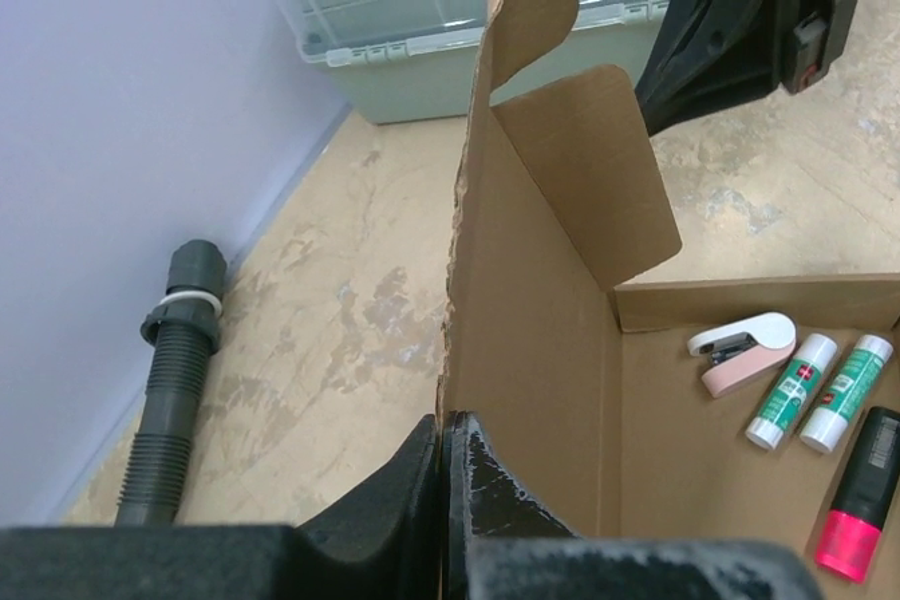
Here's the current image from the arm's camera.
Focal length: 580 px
I'm trying to figure out if the red-and-black marker near (x=864, y=509) or the pink-and-white stapler near (x=743, y=355) is closer to the camera. Which?
the red-and-black marker
What is the true 3D distance from the red-and-black marker near (x=864, y=509) to the pink-and-white stapler near (x=743, y=355)?
about 11.1 centimeters
Guess the length of the red-and-black marker near (x=864, y=509).
about 10.2 centimeters
